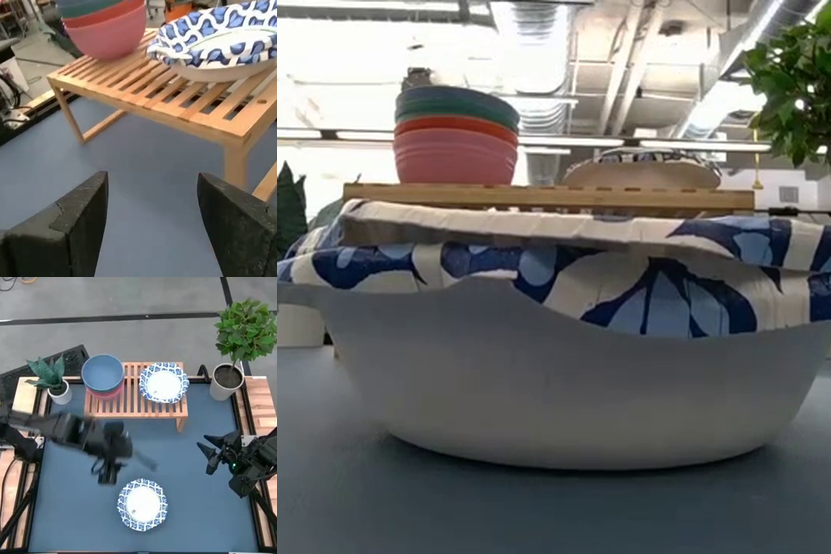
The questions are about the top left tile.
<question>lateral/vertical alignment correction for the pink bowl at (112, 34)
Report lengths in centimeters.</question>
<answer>4.6 cm to the left / 7.6 cm up</answer>
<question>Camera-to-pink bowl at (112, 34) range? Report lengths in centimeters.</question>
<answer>Around 41.3 cm</answer>
